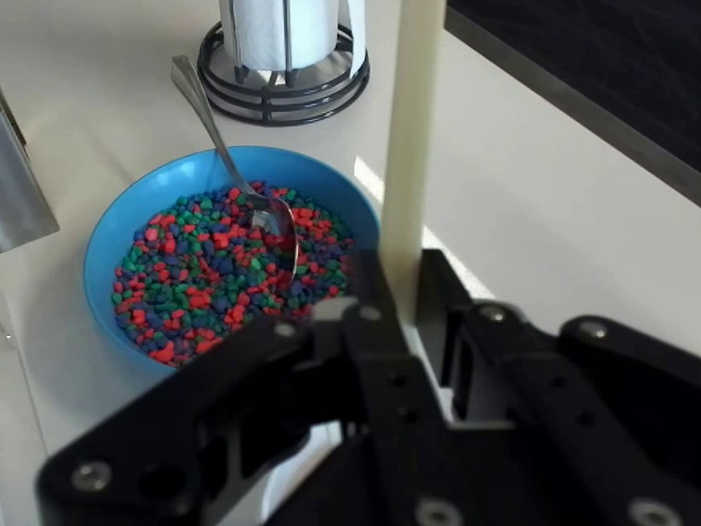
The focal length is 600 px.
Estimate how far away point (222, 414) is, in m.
0.098
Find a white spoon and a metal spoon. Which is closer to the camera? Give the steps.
White spoon: at (415, 101), depth ≈ 14.8 cm
Metal spoon: at (205, 111), depth ≈ 41.6 cm
Comparison: 14.8 < 41.6
Answer: white spoon
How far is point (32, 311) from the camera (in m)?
0.411
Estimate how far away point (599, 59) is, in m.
1.921
